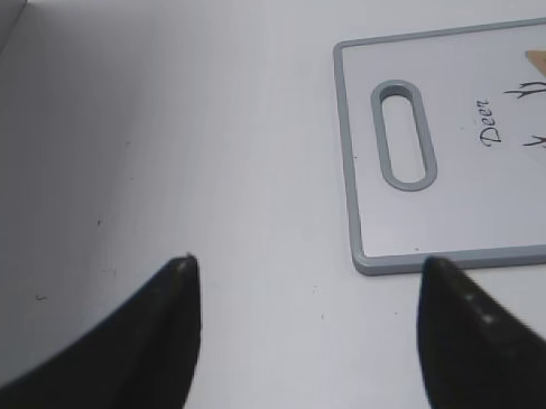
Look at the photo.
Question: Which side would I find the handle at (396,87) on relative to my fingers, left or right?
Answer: right

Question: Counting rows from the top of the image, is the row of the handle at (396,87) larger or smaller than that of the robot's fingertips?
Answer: smaller

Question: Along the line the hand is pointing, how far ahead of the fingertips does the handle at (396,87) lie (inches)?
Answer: 13

